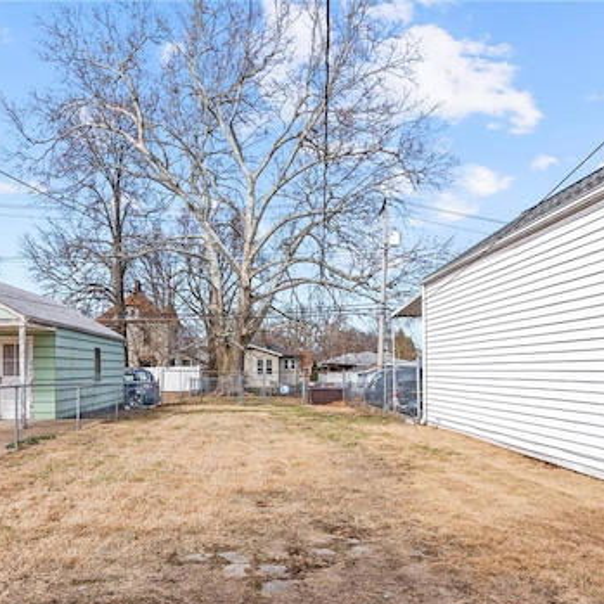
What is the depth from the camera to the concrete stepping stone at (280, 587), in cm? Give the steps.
Edge pixels: (260, 590), (300, 582)
Physical span across the line of sight ≈ 23.9 cm
Span in pixels = sqrt((300 - 260)^2 + (590 - 582)^2) = 41 px
Focal length ≈ 560 px
Distance = focal length * physical span / span in pixels = 560 * 23.9 / 41 = 326.4 cm
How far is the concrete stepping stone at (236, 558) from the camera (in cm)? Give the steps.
Edge pixels: (218, 556), (251, 558)
Physical span across the line of sight ≈ 22.4 cm
Span in pixels = sqrt((251 - 218)^2 + (558 - 556)^2) = 33 px
Distance = focal length * physical span / span in pixels = 560 * 22.4 / 33 = 380.1 cm
